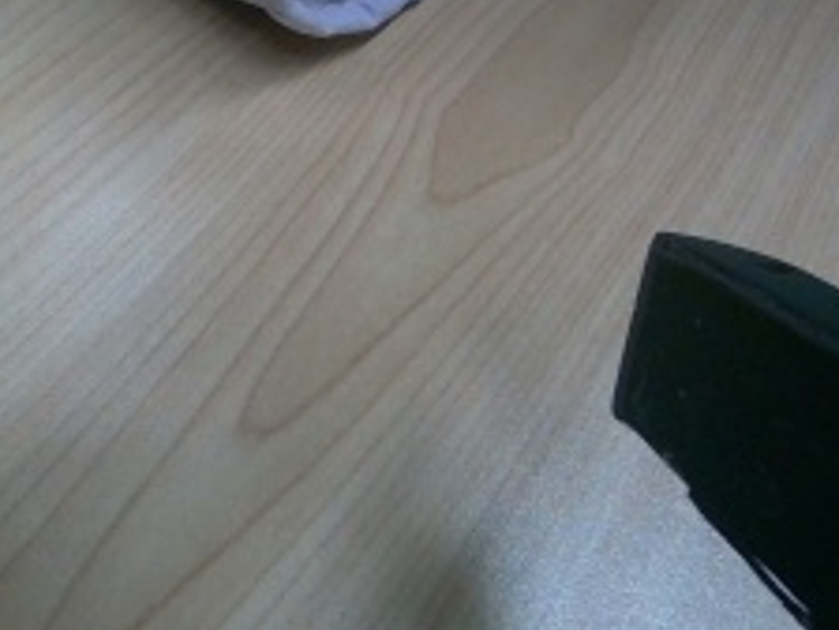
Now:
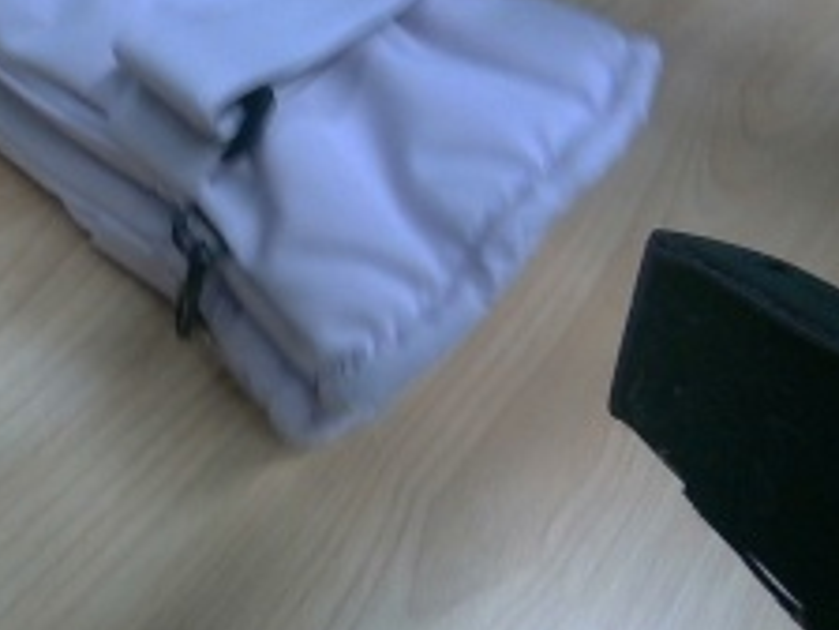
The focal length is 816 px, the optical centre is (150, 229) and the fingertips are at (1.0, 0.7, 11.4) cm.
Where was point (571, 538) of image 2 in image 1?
[604, 124]
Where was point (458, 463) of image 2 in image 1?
[470, 76]
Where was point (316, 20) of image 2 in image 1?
out of view
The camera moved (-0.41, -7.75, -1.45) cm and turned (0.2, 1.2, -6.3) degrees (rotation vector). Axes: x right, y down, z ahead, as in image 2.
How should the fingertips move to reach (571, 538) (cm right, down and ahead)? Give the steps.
Same point in image 1: (604, 124)
Lens distortion: small
Without the rotation = (604, 124) rotated by (-0.2, -1.2, 6.3) degrees = (590, 177)
Disparity in y = 177 − 538 = -361 px
Pixels from centre = 177 − 229 = -52 px
Depth = (focal length × move down − pixels from centre × move ahead) ÷ disparity = (816 × (-7.75) − (-52) × (-1.45)) ÷ (-361) = (-6324 − 75.4) ÷ (-361) = -6399.4 ÷ (-361) = 17.7 cm
Right of the camera = (x − centre x) × depth ÷ focal length = (571 − 150) × 17.7 ÷ 816 = 9.1 cm
Down from the camera = (y − centre y) × depth ÷ focal length = (538 − 229) × 17.7 ÷ 816 = 6.7 cm
Offset = (right, down, depth) − fingertips = (9.1, 6.7, 17.7) − (1.0, 0.7, 11.4) = (8.1, 6.0, 6.3) cm
Would the fingertips close on that exact spot? no
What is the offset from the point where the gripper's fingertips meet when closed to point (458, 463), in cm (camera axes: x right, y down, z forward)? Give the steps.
Same point in image 1: (470, 76)
Lens distortion: small
Without the rotation = (470, 76) rotated by (-0.2, -1.2, 6.3) degrees = (465, 115)
Disparity in y = 115 − 463 = -348 px
Pixels from centre = 115 − 229 = -114 px
Depth = (focal length × move down − pixels from centre × move ahead) ÷ disparity = (816 × (-7.75) − (-114) × (-1.45)) ÷ (-348) = (-6324 − 165.3) ÷ (-348) = -6489.3 ÷ (-348) = 18.6 cm
Right of the camera = (x − centre x) × depth ÷ focal length = (458 − 150) × 18.6 ÷ 816 = 7.0 cm
Down from the camera = (y − centre y) × depth ÷ focal length = (463 − 229) × 18.6 ÷ 816 = 5.3 cm
Offset = (right, down, depth) − fingertips = (7.0, 5.3, 18.6) − (1.0, 0.7, 11.4) = (6.0, 4.6, 7.2) cm
Would the fingertips close on that exact spot? no
